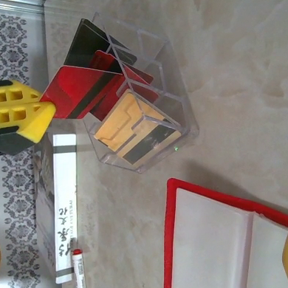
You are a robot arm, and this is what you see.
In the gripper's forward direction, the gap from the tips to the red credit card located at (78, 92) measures 173 mm.
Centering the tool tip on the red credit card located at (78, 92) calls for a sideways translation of 54 mm to the left.
